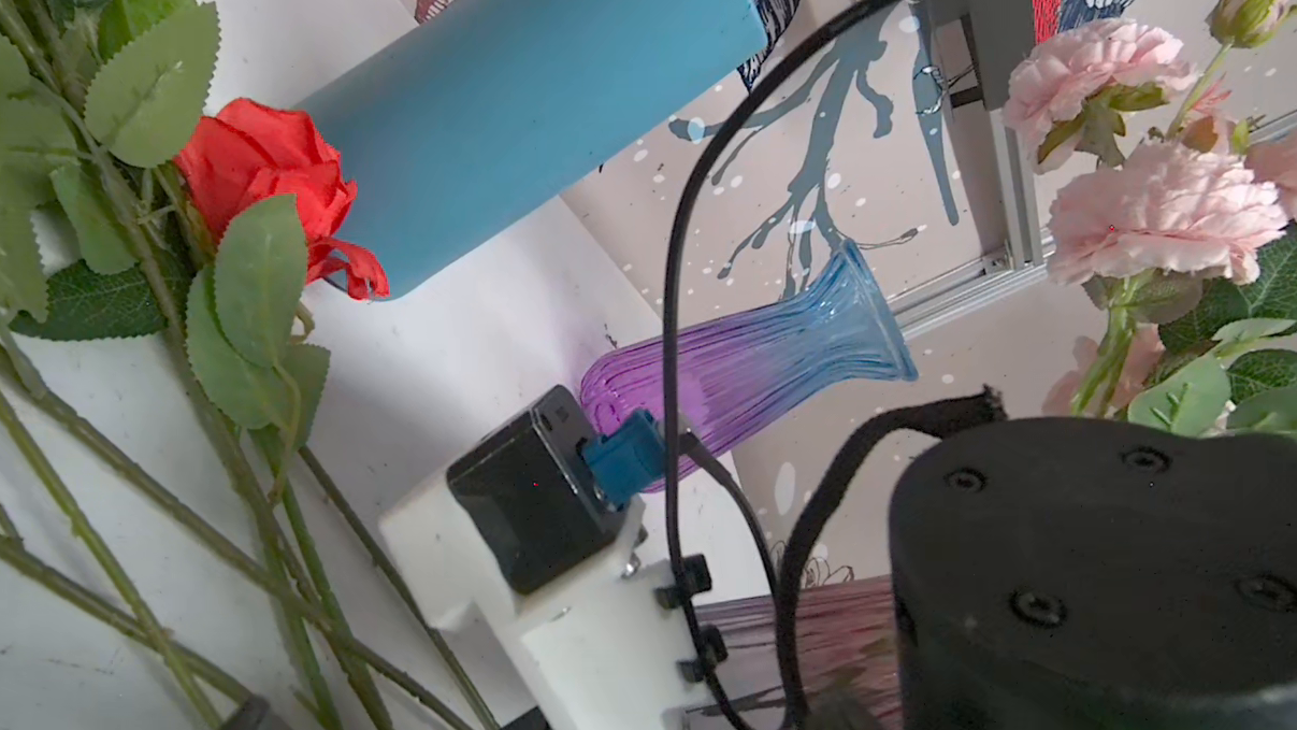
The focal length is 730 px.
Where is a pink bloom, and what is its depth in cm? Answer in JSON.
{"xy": [1181, 210], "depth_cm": 27.8}
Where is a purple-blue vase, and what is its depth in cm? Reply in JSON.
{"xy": [758, 362], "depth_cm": 50.6}
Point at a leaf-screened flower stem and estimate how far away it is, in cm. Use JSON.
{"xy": [328, 492], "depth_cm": 28.1}
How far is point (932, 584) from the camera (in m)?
0.110
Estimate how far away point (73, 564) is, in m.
0.192
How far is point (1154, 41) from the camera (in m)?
0.336
